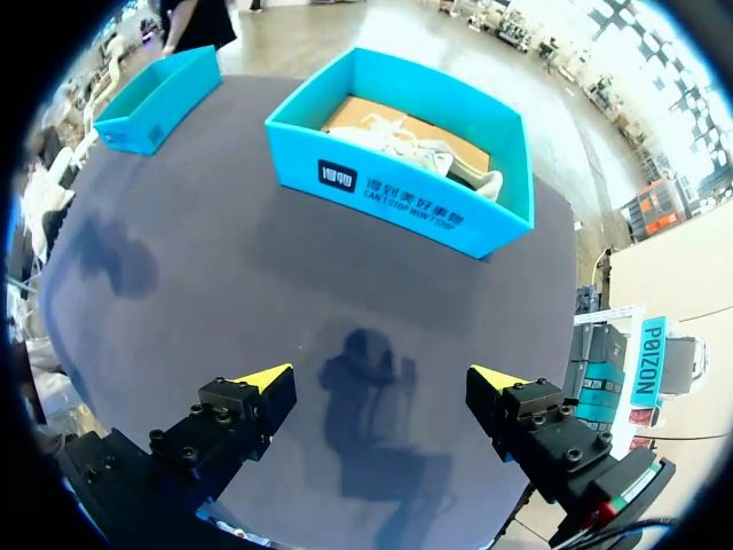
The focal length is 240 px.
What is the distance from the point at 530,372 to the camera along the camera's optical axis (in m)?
0.379

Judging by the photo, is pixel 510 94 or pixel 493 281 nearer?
pixel 493 281

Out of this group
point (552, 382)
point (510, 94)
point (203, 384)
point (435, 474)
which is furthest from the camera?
point (510, 94)

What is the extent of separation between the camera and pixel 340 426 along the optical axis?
29.9cm

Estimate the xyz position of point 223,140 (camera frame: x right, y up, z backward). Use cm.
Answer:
(-32.8, 29.2, -35.4)

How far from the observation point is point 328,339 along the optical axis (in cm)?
32.4

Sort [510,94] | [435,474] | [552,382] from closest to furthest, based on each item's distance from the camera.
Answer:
1. [435,474]
2. [552,382]
3. [510,94]

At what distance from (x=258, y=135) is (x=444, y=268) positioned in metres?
0.442

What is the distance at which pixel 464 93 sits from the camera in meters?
0.350

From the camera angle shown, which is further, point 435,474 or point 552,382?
point 552,382

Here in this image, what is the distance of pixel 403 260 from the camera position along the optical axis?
1.219ft

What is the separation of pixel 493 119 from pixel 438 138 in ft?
0.429

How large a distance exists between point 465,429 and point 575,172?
307.7cm

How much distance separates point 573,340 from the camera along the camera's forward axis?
3.399 feet

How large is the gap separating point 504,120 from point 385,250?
378 millimetres

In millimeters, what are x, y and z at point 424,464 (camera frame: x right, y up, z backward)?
(67, -297, -306)

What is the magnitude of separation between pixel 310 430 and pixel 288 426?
0.034 m

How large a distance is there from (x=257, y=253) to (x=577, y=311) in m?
1.653

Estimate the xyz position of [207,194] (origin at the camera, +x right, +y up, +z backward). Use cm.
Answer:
(-31.3, 15.7, -32.7)

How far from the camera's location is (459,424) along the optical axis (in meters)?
0.332

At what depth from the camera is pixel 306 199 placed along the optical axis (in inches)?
14.21

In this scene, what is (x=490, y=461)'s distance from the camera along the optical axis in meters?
0.325

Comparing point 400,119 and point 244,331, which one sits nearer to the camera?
point 244,331
